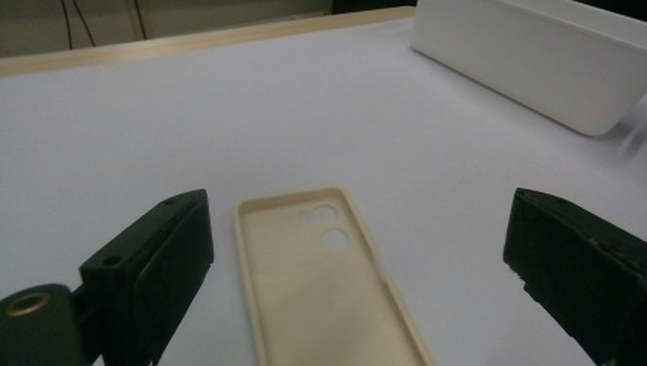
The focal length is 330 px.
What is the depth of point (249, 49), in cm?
40.4
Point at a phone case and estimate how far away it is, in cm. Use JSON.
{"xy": [328, 281], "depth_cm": 19.7}
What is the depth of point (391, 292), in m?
0.192
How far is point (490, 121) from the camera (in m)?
0.355
